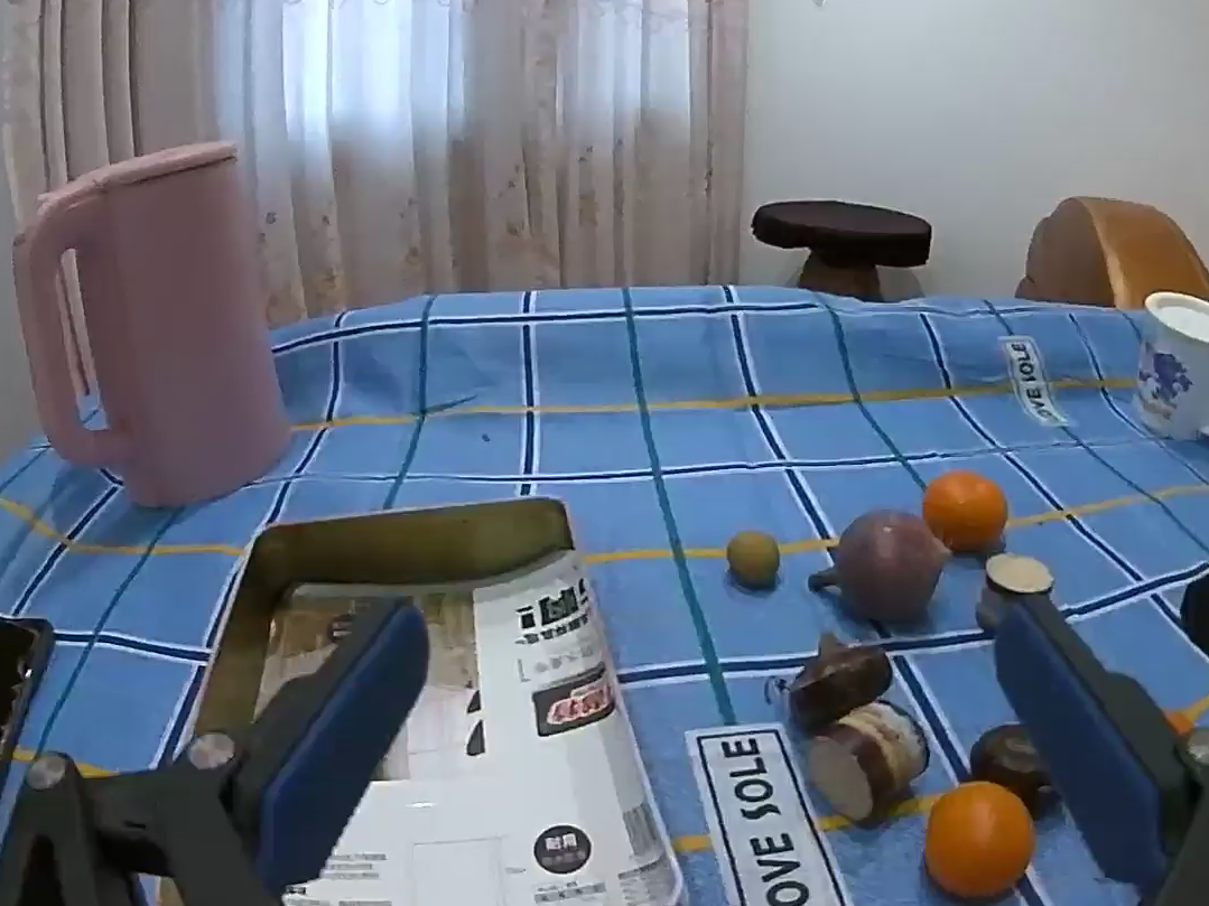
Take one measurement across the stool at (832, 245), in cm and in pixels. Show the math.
True size ≈ 56.8 cm
Edges: (753, 230), (923, 263)
Apparent size = √((923 − 753)² + (263 − 230)²) = 173 px
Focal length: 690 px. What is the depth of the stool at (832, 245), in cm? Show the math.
Depth = focal length × true size ÷ apparent size = 690 × 56.8 ÷ 173 = 226.5 cm
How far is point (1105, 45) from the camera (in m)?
1.96
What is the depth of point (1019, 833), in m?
0.16
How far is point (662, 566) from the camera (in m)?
0.33
